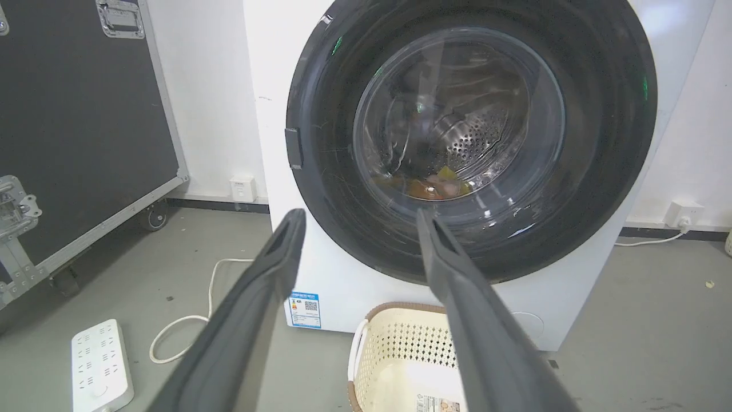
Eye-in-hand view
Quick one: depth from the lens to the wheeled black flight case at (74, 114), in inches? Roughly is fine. Roughly 27in
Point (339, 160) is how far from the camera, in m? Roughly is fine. Roughly 0.45m
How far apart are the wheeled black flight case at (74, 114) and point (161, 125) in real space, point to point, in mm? Roughly 312mm
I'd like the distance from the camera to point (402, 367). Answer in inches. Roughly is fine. Roughly 23in
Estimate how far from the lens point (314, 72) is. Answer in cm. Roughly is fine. Roughly 38cm
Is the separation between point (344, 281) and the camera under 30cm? No
